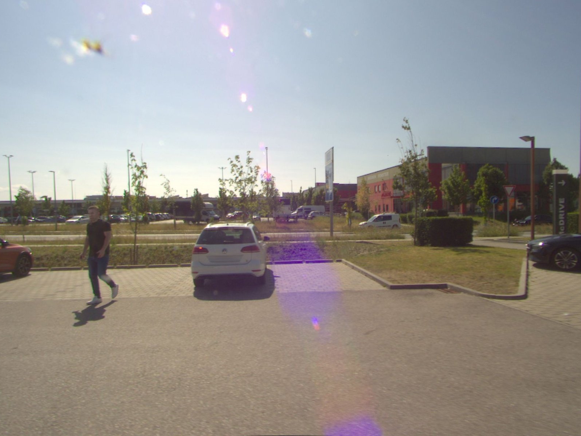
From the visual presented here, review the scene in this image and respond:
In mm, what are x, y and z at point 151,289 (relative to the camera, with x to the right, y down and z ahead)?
(-3255, 1615, 8261)

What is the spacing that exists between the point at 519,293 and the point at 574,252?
428 centimetres

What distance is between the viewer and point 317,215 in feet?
205

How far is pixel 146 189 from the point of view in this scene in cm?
1714

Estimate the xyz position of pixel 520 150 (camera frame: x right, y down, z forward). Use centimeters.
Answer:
(3942, -1117, 6197)

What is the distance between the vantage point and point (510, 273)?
9265mm

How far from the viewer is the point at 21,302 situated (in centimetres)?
705

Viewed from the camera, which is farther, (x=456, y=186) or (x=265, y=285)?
(x=456, y=186)

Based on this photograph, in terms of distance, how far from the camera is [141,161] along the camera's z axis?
1662cm

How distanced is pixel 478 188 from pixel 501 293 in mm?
50423

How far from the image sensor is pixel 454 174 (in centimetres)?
5169

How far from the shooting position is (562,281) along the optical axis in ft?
28.1

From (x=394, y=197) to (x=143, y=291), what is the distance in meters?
75.5

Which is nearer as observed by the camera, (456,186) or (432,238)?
(432,238)

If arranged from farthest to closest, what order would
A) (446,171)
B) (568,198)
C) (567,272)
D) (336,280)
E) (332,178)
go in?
(446,171) → (332,178) → (568,198) → (567,272) → (336,280)

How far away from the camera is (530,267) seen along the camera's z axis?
34.9ft

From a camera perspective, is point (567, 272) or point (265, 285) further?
point (567, 272)

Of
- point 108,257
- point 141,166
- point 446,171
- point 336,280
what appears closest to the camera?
point 108,257

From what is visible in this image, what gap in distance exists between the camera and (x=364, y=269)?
421 inches

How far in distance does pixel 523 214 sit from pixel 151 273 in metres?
56.3

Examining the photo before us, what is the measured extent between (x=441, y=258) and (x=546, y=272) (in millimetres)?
3103

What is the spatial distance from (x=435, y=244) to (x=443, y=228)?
834 millimetres

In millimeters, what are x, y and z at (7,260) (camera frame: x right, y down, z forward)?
(-8185, 1176, 10195)
